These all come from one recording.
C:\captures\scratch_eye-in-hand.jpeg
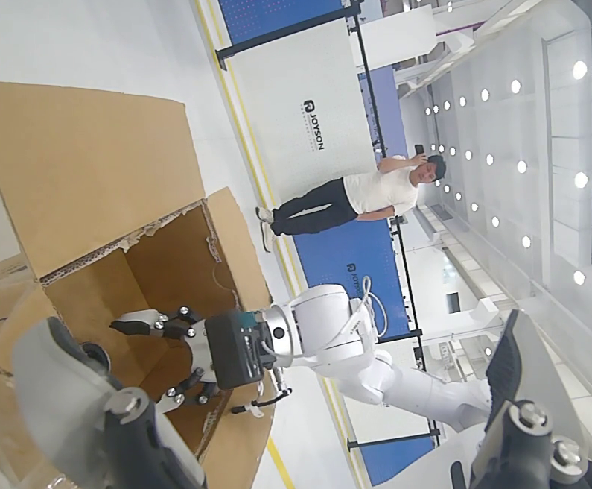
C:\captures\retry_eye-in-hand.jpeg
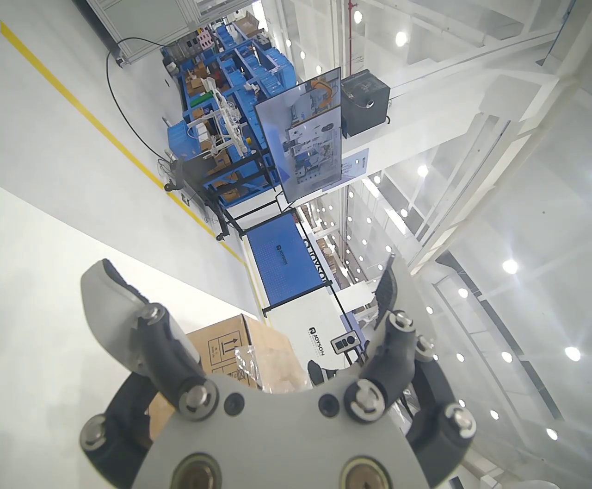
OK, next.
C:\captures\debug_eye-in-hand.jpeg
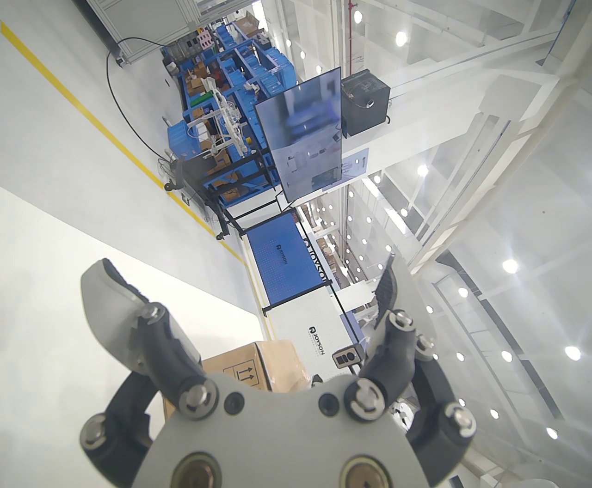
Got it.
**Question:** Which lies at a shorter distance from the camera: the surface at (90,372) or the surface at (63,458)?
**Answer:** surface at (63,458)

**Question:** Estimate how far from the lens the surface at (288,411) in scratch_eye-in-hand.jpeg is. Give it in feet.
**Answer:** 8.9

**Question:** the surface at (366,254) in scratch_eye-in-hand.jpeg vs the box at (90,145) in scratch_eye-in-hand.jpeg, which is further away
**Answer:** surface at (366,254) in scratch_eye-in-hand.jpeg

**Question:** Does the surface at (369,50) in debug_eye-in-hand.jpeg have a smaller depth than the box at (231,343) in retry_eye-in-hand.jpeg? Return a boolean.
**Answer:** False

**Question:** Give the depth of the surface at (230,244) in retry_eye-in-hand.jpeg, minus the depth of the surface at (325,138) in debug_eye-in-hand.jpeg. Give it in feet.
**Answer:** 2.9

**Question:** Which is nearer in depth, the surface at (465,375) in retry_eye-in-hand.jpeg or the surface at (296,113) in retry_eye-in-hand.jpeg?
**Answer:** surface at (296,113) in retry_eye-in-hand.jpeg

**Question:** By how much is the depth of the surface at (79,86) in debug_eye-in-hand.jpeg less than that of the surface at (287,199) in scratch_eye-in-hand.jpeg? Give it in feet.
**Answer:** 6.5

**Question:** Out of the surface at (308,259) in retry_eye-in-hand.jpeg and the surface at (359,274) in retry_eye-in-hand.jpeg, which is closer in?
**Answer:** surface at (308,259) in retry_eye-in-hand.jpeg

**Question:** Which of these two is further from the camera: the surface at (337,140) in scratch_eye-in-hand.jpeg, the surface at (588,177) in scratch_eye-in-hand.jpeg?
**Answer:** surface at (588,177) in scratch_eye-in-hand.jpeg

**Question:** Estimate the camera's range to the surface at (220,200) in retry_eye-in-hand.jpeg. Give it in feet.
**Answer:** 10.5

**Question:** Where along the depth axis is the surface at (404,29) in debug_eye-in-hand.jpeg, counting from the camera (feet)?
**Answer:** 11.7

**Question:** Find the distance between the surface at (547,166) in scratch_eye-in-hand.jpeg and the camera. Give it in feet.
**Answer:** 17.3

